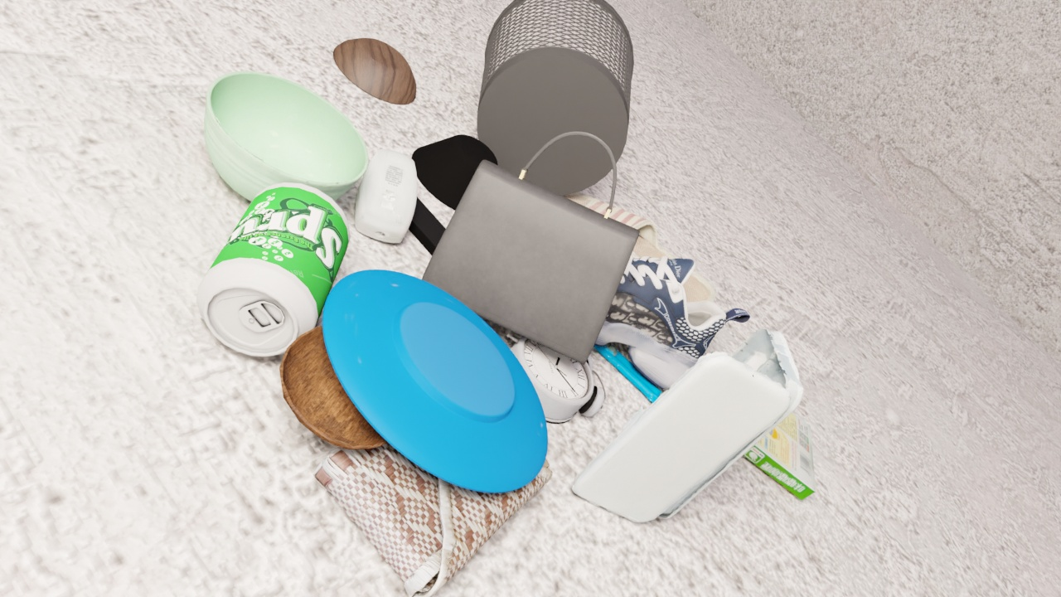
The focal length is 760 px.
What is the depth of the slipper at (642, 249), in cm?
96.6
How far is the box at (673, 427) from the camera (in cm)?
69.0
